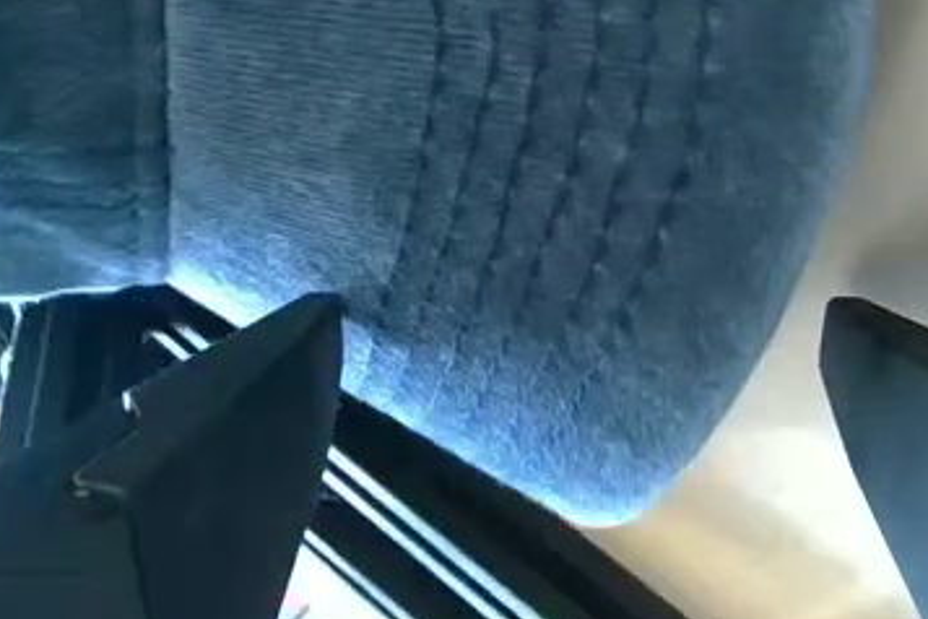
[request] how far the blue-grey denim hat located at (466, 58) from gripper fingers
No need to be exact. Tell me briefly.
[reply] Approximately 40 millimeters.
